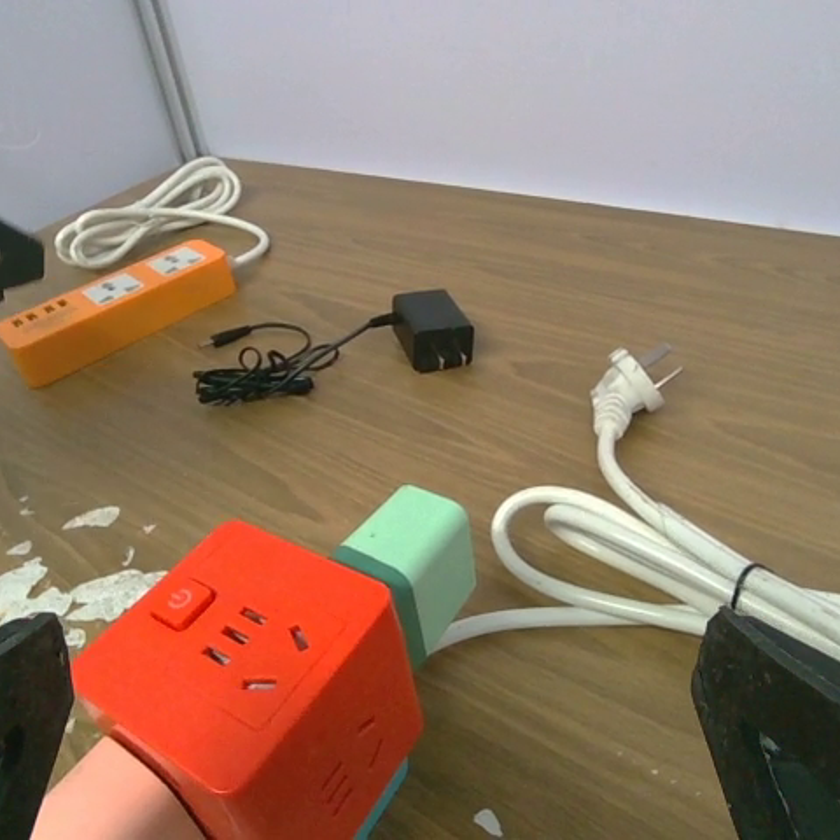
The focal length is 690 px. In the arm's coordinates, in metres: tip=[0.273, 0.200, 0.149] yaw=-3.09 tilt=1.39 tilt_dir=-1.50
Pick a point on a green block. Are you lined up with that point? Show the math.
Green block: pixel (415, 541)
Going straight down, the gripper lands: below the picture
Error right in the picture ≈ 0.002 m
Error up in the picture ≈ 0.079 m
Picture right, in the arm's axes = (cos(yaw), sin(yaw)) = (cos(-3.09), sin(-3.09)) = (-0.999, -0.052)
Picture up, in the arm's axes = (-sin(yaw), cos(yaw)) = (0.052, -0.999)
Move = error right * picture right + error up * picture up = 0.002 * (-0.999, -0.052) + 0.079 * (0.052, -0.999) = (0.002, -0.079) m
Target = tip + move = (0.273, 0.200) + (0.002, -0.079) = (0.275, 0.121) m
Distance to move = sqrt(0.002^2 + (-0.079)^2) = 0.079 m
Lined up (within 0.02 m)? 0.079 >= 0.02, so no
